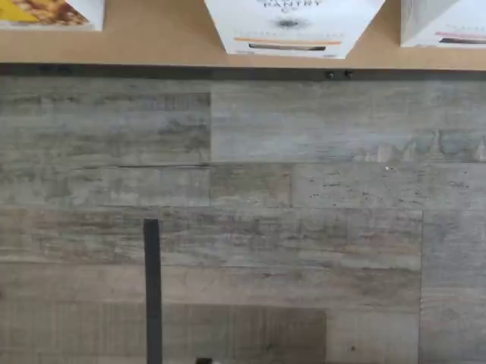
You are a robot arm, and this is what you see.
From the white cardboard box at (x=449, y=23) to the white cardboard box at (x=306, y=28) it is 11.4 cm.
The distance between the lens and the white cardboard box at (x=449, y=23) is 36.5 cm.
